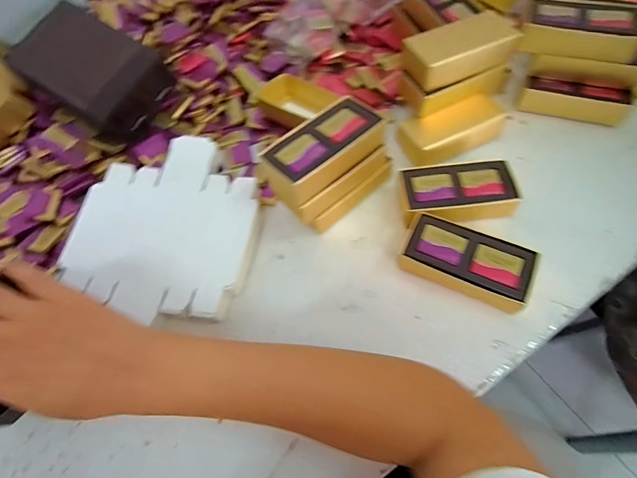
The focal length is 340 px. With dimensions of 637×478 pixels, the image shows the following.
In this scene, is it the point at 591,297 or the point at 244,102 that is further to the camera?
the point at 244,102

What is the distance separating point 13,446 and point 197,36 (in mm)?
522

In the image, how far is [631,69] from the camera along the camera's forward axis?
0.363 metres

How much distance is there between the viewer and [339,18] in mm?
500

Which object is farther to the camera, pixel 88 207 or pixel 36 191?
pixel 36 191

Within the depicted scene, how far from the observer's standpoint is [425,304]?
0.327 m

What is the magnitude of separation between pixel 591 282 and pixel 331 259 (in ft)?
0.820

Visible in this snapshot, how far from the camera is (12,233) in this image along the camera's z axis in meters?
0.409

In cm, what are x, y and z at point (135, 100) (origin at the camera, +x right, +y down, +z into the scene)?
(-22.1, -16.8, 42.5)

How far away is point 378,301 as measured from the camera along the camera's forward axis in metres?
0.334

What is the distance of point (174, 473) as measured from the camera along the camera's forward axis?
28.6 centimetres

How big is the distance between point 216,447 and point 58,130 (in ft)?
1.425

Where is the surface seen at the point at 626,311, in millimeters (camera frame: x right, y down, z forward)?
(500, 118, 532)

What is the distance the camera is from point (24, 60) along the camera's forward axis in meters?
0.431

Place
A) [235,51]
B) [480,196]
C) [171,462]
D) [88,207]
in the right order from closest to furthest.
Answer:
[171,462], [480,196], [88,207], [235,51]

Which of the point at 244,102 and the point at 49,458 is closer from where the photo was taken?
the point at 49,458

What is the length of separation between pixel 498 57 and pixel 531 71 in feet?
0.228

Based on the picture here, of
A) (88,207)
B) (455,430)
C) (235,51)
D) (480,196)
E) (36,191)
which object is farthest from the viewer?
(235,51)

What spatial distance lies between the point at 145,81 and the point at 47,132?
148 millimetres

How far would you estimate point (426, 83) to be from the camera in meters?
0.367

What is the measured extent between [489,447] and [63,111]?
582 mm

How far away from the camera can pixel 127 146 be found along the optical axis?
44.3cm

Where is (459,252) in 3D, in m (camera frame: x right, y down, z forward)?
(0.133, 0.013, 0.314)
